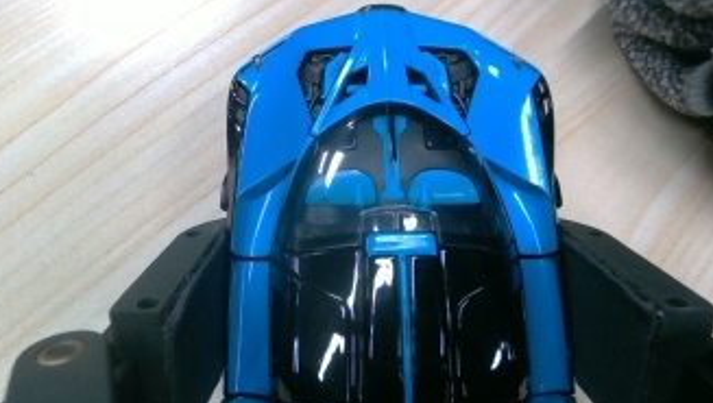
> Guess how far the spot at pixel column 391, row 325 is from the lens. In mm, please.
Approximately 71 mm.
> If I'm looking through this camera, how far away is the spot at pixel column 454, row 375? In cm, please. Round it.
The camera is 7 cm from the spot at pixel column 454, row 375.
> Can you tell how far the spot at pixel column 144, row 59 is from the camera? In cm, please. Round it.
The spot at pixel column 144, row 59 sits about 14 cm away.
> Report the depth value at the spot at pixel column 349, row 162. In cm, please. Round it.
Depth: 8 cm.
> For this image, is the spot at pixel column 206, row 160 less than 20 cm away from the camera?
Yep
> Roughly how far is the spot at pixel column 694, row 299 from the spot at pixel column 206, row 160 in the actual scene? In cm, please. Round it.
It comes to 11 cm.
